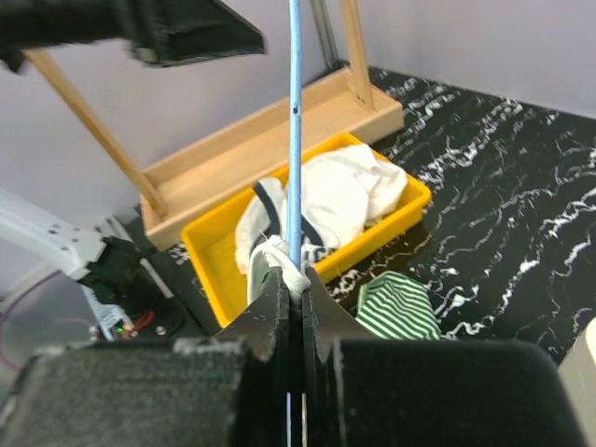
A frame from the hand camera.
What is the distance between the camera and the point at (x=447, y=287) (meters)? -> 0.517 meters.
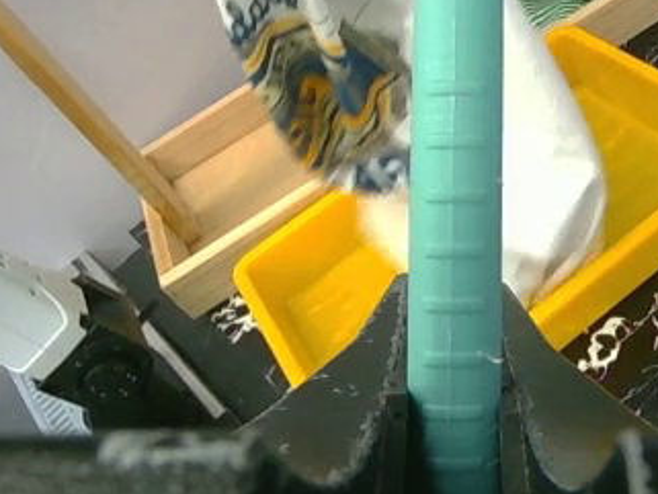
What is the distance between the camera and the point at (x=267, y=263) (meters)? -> 0.699 meters.
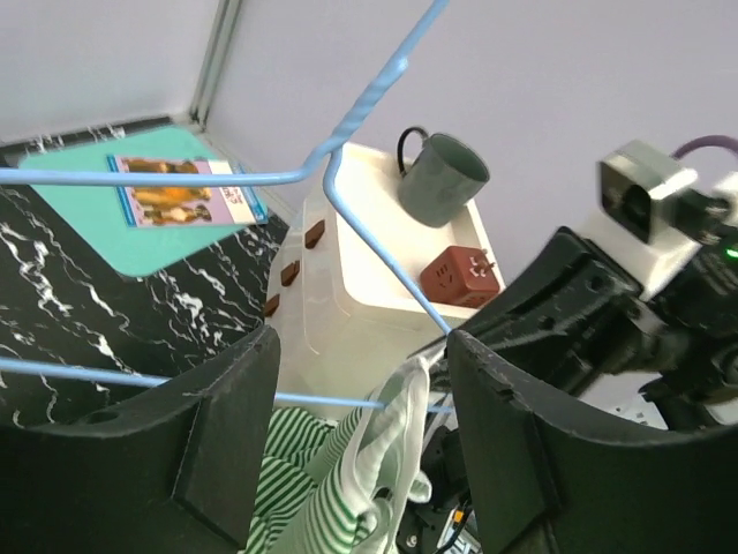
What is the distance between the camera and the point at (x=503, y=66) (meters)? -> 0.636 meters.
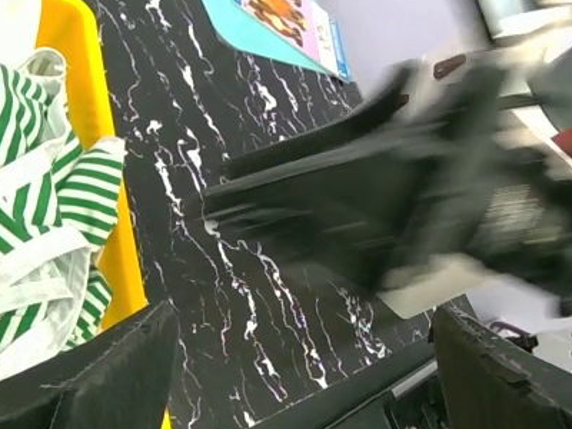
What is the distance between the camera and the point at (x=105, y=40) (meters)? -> 0.551 meters.
